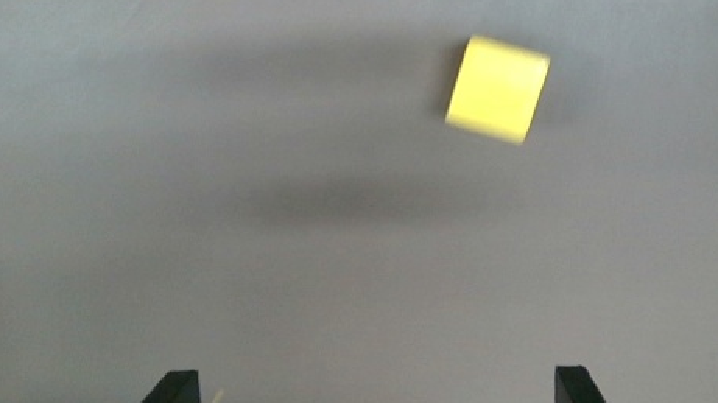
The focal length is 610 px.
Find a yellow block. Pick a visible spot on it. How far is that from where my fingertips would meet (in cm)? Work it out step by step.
Where the fingertips would meet: pixel (378, 378), depth ≈ 16.4 cm
Yellow block: pixel (499, 83), depth ≈ 34.8 cm
Ahead = object depth − fingertip depth = 34.8 − 16.4 = 18.4 cm
Right of the fingertips ≈ 5.7 cm
Down from the fingertips ≈ -10.4 cm
Total distance = √(ahead² + right² + down²) = √(18.4² + 5.7² + (-10.4)²) = 21.9 cm
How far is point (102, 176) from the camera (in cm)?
43.4
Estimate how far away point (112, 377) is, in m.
0.47
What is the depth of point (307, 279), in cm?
43.8
